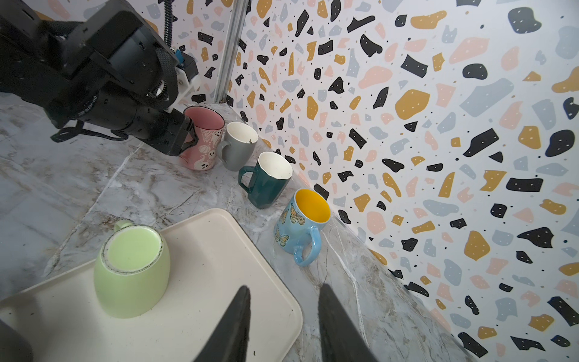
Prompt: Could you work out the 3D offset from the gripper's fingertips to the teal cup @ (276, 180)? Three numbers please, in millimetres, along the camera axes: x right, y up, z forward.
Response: (-17, 48, 329)

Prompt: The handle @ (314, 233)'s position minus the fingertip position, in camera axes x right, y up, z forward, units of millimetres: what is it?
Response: (56, -42, 280)

